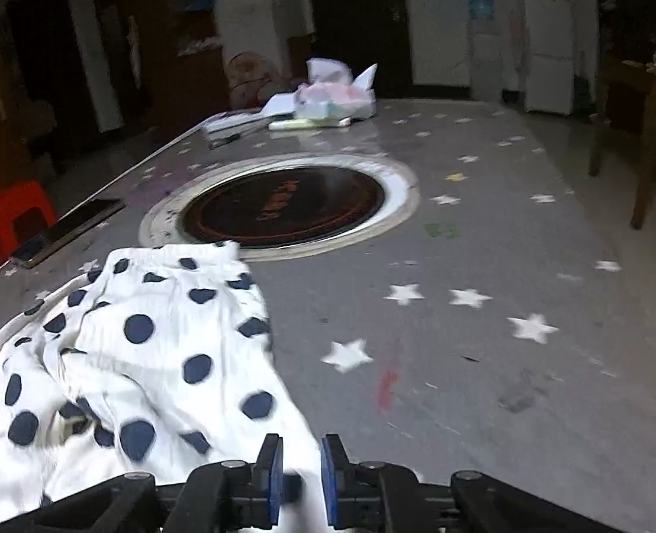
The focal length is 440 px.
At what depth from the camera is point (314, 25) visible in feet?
14.30

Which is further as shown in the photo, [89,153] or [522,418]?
[89,153]

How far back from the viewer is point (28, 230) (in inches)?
65.05

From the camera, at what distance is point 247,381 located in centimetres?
23.9

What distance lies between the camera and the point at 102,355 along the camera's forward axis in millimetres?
245

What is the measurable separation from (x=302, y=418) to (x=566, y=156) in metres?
3.17

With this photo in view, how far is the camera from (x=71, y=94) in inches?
157.08

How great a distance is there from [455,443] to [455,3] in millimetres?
4898

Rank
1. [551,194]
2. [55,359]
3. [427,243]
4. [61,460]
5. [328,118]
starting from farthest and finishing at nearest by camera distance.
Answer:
[328,118]
[551,194]
[427,243]
[55,359]
[61,460]

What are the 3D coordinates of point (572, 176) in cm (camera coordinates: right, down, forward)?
(151.1, -60.7, 239.6)

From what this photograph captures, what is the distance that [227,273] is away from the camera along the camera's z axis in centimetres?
32.8

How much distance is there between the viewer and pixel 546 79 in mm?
3682

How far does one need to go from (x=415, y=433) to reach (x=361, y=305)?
113 mm

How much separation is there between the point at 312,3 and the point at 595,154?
3.37 meters

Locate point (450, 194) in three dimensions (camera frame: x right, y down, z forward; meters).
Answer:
(0.133, -0.081, 0.464)

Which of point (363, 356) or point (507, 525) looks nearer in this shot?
point (507, 525)

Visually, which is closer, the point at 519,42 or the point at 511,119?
the point at 511,119

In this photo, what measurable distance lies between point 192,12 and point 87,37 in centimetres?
149.0

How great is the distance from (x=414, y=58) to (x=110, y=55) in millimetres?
3246

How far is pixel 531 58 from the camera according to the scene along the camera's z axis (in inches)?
142.27

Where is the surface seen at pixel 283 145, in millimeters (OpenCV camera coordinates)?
(-69, -195, 687)

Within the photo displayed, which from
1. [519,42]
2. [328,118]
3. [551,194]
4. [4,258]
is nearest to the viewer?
[551,194]

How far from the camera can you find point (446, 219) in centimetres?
41.0
